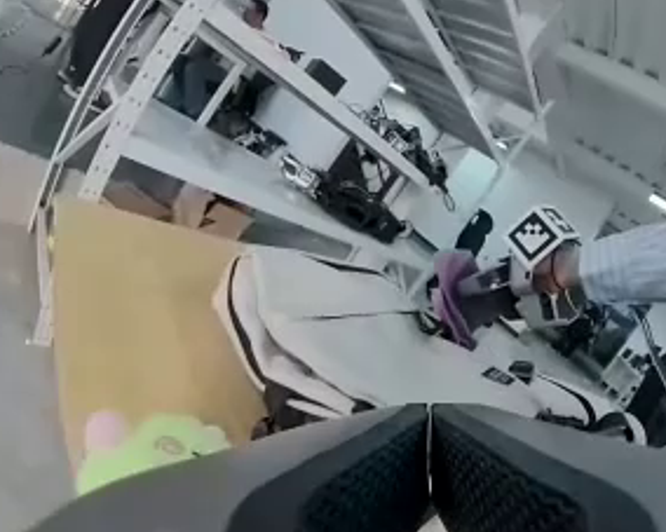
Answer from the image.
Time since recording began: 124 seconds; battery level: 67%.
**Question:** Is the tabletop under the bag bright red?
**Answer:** No, the tabletop is a tan colour.

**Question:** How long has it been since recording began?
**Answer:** It has been 124 seconds since recording began.

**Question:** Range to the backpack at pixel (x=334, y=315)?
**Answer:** 0.324 metres.

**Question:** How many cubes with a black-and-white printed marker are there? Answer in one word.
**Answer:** One

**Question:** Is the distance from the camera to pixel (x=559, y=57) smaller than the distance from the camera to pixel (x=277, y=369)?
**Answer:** No.

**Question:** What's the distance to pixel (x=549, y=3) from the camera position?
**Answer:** 1.970 metres.

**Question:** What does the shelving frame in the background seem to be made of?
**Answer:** It seems to be made of metal.

